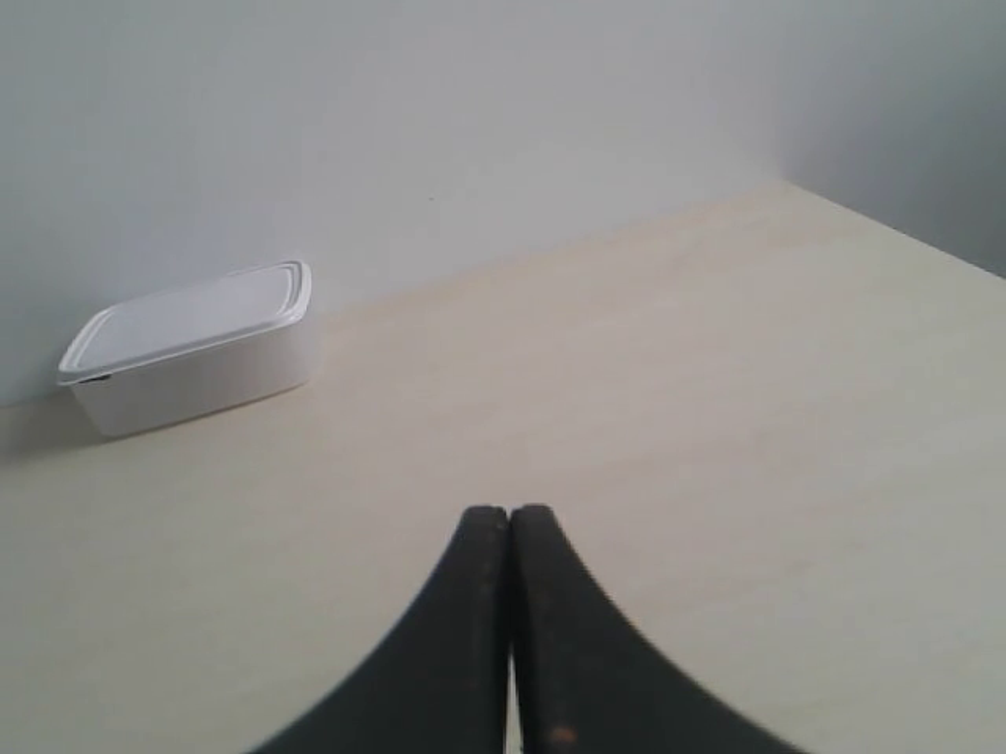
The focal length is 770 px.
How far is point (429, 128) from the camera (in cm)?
64.1
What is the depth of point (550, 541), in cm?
10.3
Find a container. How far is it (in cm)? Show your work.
Location: (168, 357)
Endpoints: (62, 385), (313, 319)
Span in the image = sqrt((313 - 62)^2 + (385 - 319)^2) = 260 px
Physical span: about 18.1 cm
Depth = focal length * physical span / span in the image = 770 * 18.1 / 260 = 53.6 cm
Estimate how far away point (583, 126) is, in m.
0.665
